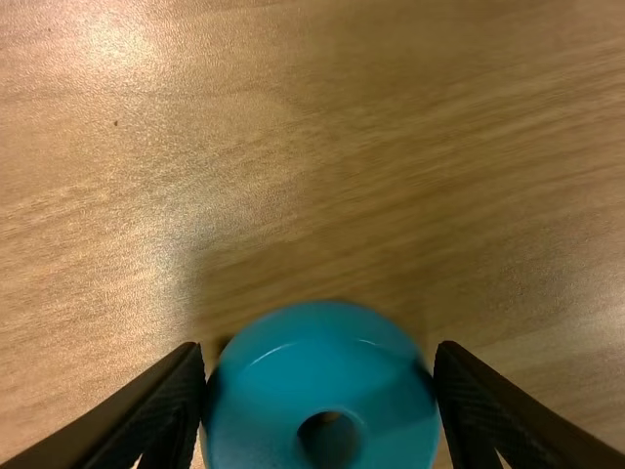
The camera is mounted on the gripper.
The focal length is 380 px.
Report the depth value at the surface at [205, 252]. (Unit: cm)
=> 10.2 cm
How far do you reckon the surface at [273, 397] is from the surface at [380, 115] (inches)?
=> 2.9 in
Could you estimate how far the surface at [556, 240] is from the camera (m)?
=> 0.109 m
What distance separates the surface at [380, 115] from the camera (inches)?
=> 3.9 in
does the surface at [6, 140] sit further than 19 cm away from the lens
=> no
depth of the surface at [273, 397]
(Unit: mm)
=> 88 mm
